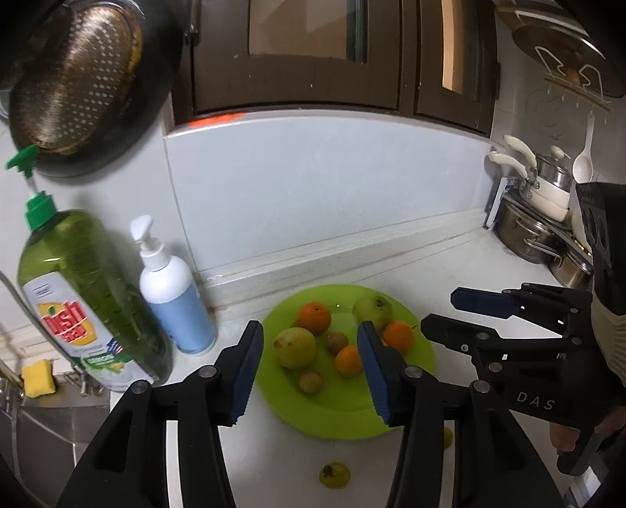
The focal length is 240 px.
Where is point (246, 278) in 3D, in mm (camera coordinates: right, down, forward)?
(-90, 18, 332)

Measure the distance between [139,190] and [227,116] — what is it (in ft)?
0.444

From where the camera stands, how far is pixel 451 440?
0.169m

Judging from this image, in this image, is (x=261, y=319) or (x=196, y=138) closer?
(x=196, y=138)

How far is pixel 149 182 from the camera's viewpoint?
0.211m

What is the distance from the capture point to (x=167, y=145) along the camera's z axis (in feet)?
0.652

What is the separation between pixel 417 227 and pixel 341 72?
1.049 ft

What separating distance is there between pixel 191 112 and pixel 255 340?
296 mm

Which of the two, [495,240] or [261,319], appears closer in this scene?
[261,319]

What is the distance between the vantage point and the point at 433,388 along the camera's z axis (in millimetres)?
64

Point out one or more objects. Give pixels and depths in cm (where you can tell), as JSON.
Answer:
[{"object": "yellow sponge", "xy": [37, 377]}, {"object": "colander pan", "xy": [74, 82]}, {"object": "green dish-soap bottle", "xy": [90, 297]}, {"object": "white pump bottle", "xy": [172, 297], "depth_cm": 20.3}, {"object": "lime-green plate", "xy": [333, 410], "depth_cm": 21.7}]

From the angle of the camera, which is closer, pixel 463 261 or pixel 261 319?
pixel 261 319

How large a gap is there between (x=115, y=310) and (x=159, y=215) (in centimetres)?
12.6

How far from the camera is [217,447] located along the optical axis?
0.047 m

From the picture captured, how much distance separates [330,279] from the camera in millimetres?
392

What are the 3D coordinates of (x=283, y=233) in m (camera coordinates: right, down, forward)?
(-0.037, -0.045, 0.332)

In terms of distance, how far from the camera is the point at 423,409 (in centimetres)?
5.6

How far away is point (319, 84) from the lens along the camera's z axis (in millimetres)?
279
